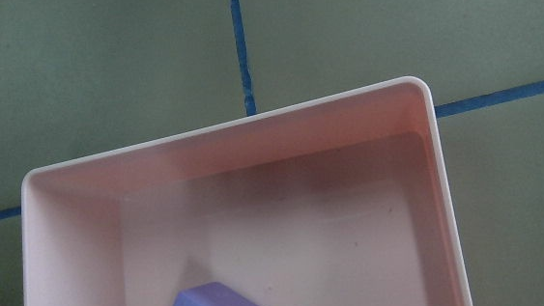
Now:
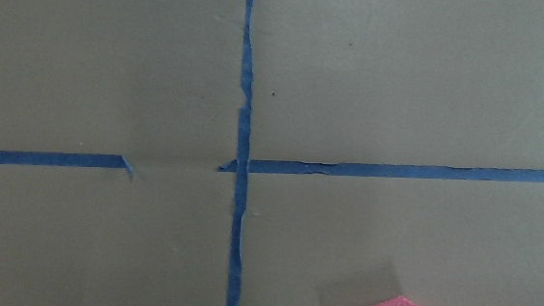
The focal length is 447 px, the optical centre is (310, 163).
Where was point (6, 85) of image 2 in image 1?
[484, 34]
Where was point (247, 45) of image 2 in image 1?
out of view
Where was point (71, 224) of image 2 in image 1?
out of view
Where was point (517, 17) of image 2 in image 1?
out of view
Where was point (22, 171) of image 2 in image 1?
[529, 102]
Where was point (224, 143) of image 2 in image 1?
out of view
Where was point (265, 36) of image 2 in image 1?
out of view
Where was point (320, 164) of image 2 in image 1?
out of view
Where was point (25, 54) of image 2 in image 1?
[492, 3]
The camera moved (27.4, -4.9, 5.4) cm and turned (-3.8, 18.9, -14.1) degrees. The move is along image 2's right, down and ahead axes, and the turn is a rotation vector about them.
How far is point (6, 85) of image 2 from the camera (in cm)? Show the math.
Same point in image 1: (484, 34)
Lens distortion: small
Without the rotation = (484, 34) rotated by (3.8, -18.9, 14.1) degrees = (359, 39)
Disparity in x = 359 - 6 = 353 px
Pixels from centre = 359 - 310 = 49 px
Depth = (focal length * move right - pixels from centre * move ahead) / disparity = (447 * 27.4 - 49 * 5.4) / 353 = (12247.8 - 264.6) / 353 = 11983.2 / 353 = 33.9 cm
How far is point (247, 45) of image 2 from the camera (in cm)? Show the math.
Same point in image 1: out of view, so can't triangulate
Depth by eye: about 35.3 cm
